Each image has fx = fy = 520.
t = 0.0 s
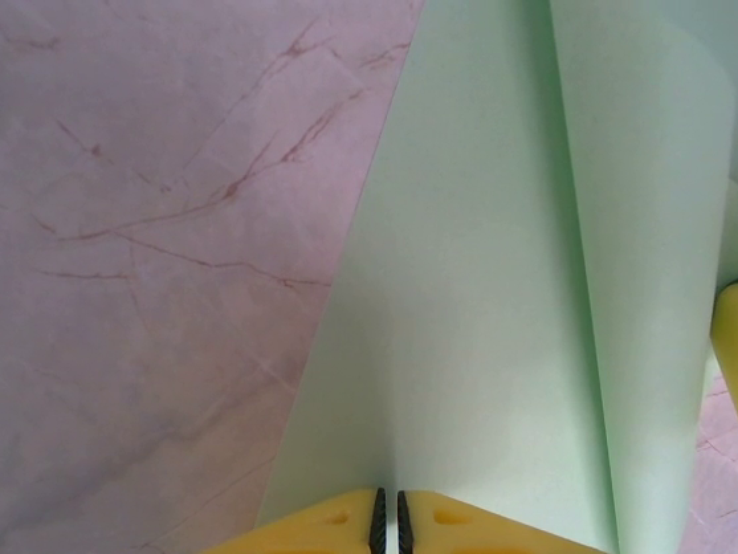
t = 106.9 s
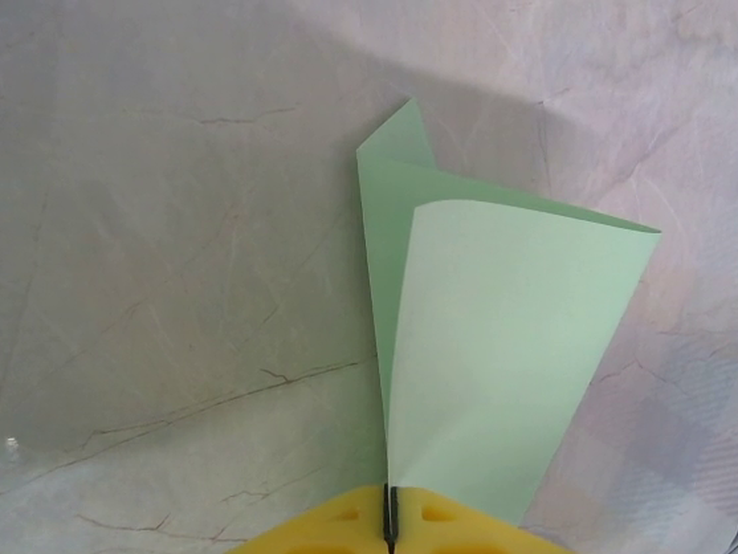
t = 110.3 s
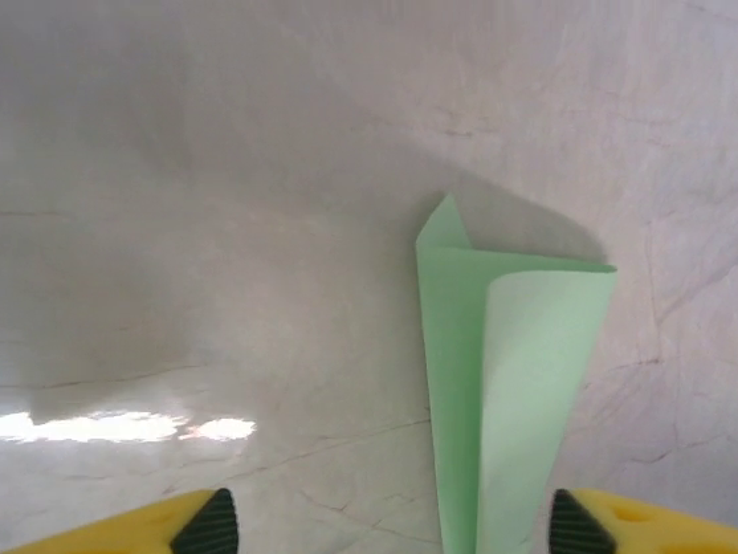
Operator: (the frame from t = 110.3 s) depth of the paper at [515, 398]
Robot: 17 cm
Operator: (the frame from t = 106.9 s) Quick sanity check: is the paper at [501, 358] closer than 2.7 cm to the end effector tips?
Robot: No
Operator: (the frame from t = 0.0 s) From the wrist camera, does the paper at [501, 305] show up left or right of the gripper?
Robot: Right
